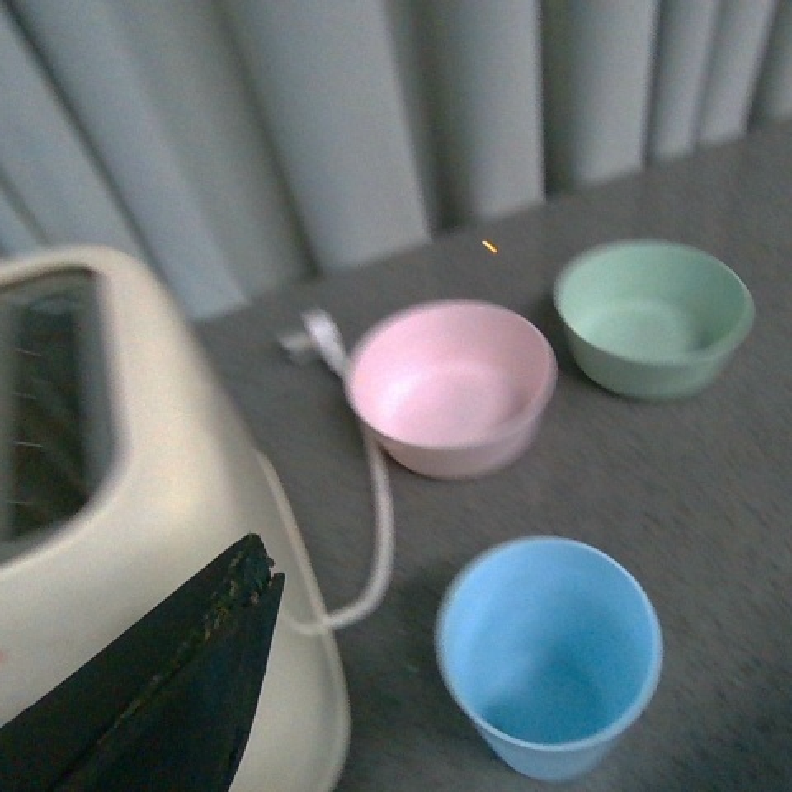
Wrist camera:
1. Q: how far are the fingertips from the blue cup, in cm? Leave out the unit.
19.5
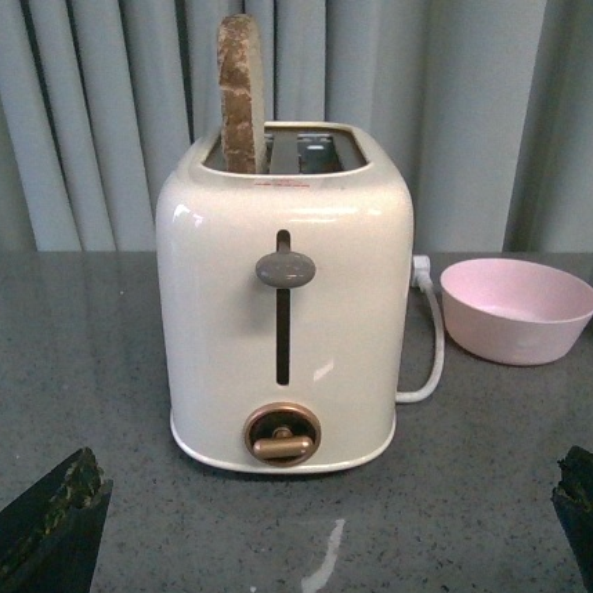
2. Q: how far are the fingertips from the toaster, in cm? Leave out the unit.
12.5
